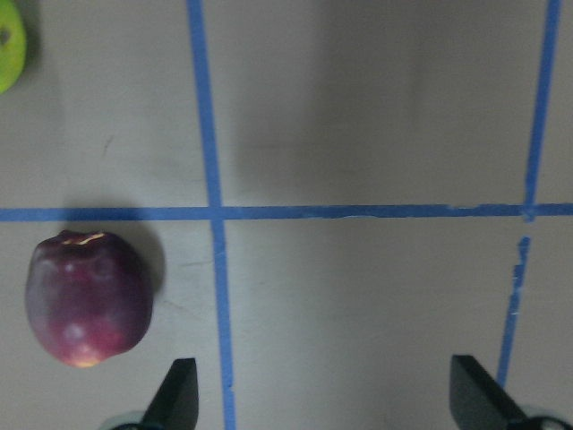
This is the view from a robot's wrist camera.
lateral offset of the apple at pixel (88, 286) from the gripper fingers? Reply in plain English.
The side offset from the fingertips to the apple at pixel (88, 286) works out to 13.6 cm left.
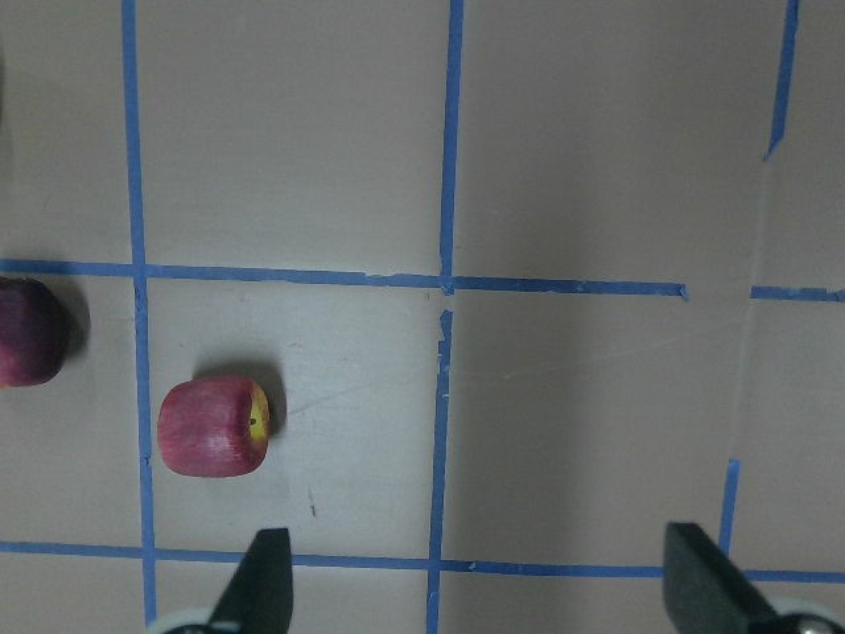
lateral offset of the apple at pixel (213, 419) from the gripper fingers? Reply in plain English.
The side offset from the fingertips to the apple at pixel (213, 419) works out to 16.6 cm left.
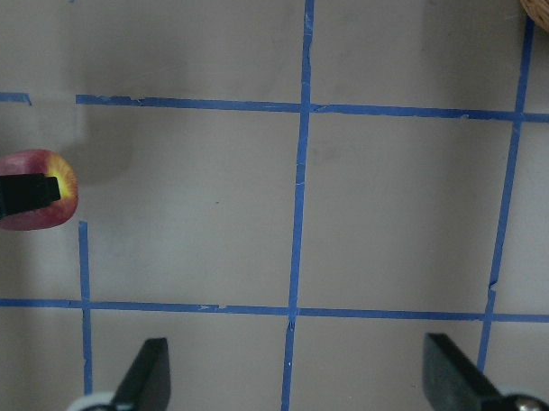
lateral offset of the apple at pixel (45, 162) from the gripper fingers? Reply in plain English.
The side offset from the fingertips to the apple at pixel (45, 162) works out to 21.0 cm left.
